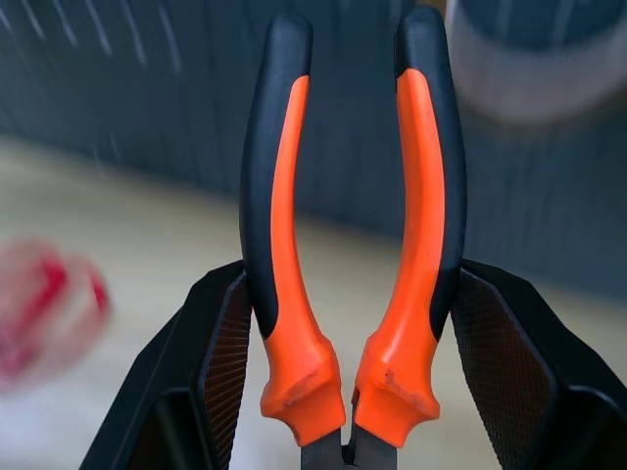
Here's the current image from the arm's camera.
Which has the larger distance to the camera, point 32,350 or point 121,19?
point 32,350
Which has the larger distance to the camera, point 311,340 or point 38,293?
point 38,293
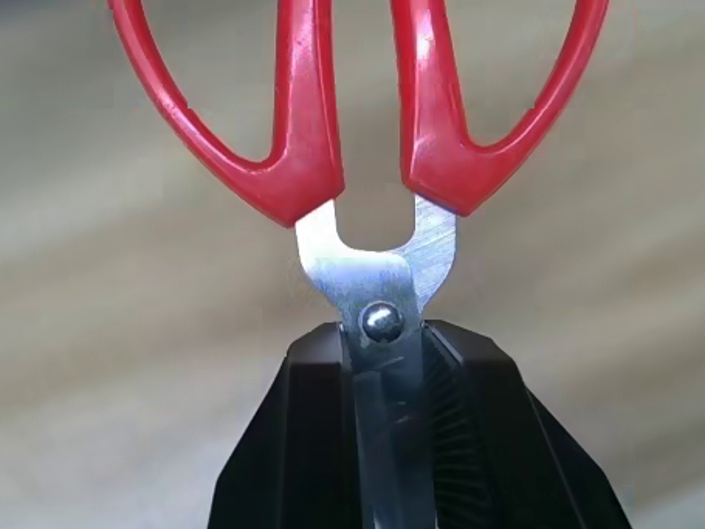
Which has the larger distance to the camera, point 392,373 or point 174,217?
point 174,217
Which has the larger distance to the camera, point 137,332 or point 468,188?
point 137,332
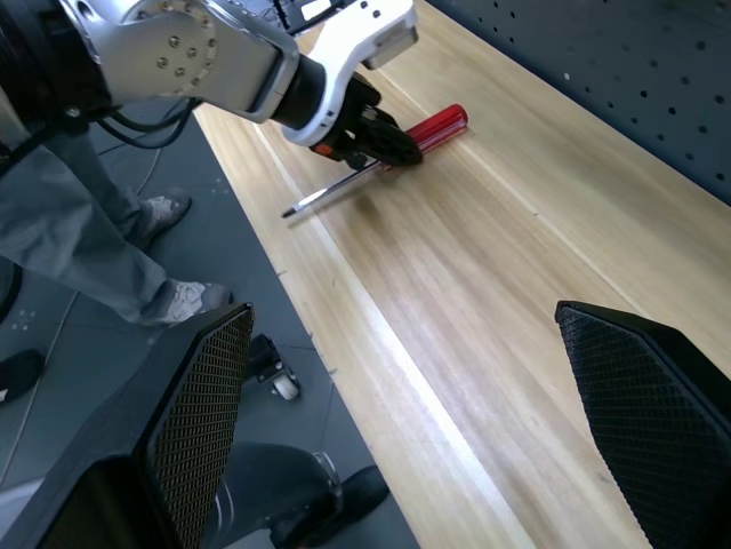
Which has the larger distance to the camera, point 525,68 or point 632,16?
point 525,68
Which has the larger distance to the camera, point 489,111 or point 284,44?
point 489,111
